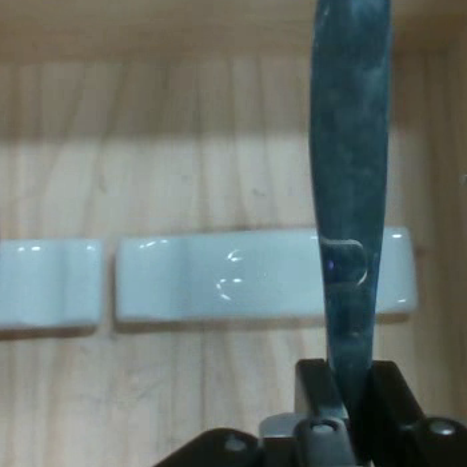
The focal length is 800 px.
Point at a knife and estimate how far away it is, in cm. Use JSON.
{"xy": [351, 47], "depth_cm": 17.0}
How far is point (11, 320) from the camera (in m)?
0.31
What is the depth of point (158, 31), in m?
0.32
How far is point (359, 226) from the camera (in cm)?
17.7
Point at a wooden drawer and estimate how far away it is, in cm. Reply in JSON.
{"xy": [135, 70], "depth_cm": 34.2}
